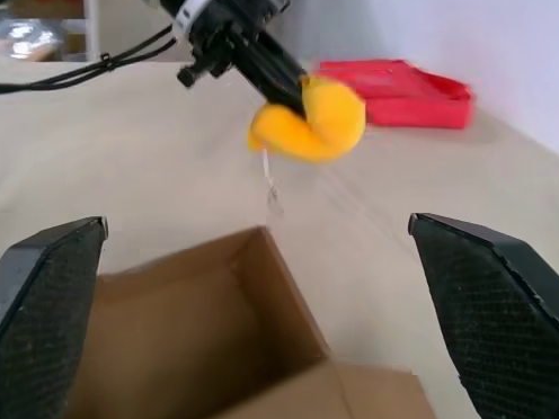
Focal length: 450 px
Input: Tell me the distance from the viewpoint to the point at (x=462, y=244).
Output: approximately 8.5 cm
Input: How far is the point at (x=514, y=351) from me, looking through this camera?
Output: approximately 7.1 cm
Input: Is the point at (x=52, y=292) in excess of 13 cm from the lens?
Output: no
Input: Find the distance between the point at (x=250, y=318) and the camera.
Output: approximately 32.3 cm
